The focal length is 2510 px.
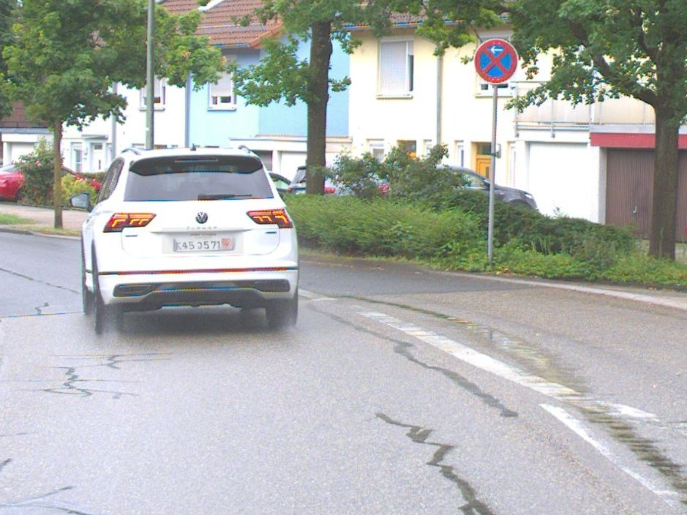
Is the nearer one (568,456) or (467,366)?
(568,456)

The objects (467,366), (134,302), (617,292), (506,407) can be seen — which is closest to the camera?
(506,407)

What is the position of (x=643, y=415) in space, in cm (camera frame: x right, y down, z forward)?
(179, 94, 1496)

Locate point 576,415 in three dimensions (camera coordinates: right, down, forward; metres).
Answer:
(1.37, 0.93, 14.77)

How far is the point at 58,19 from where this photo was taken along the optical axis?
55551mm

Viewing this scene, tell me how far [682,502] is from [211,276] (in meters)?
10.6

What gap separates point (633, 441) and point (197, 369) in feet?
19.0

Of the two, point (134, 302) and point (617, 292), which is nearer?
point (134, 302)

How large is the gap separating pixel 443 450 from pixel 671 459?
4.09 feet

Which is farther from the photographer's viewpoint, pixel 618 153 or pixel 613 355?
pixel 618 153

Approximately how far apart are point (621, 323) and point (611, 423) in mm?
8313

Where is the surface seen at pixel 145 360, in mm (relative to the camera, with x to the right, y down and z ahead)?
(-1553, 798, 19785)

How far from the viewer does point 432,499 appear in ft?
37.8

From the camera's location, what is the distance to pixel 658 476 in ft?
39.2

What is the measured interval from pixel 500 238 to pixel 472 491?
21.6 m

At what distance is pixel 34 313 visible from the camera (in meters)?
26.1

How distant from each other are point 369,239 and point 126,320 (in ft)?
47.5

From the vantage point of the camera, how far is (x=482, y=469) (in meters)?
12.4

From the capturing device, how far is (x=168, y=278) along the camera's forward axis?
2132 cm

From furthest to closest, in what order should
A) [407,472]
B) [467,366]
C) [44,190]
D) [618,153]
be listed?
[44,190]
[618,153]
[467,366]
[407,472]

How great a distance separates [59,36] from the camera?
5475cm

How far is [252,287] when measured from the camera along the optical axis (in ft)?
69.7

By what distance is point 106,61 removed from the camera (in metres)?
54.0
